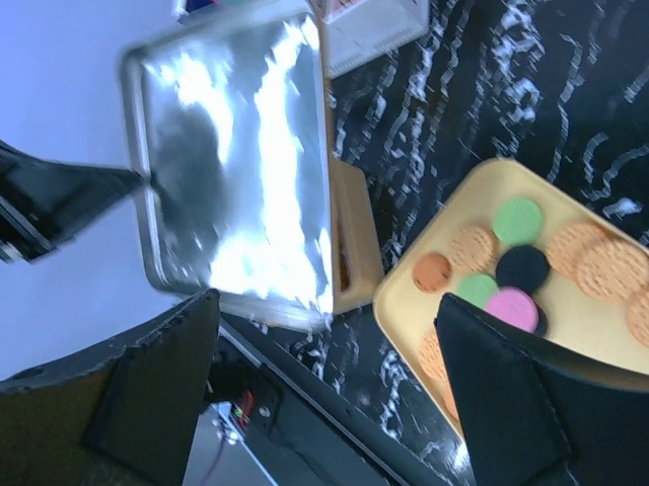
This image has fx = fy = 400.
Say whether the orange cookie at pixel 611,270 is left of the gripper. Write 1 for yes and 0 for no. 0
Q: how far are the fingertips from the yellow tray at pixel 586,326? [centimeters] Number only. 26.9
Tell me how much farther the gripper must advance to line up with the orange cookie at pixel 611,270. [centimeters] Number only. 9.4
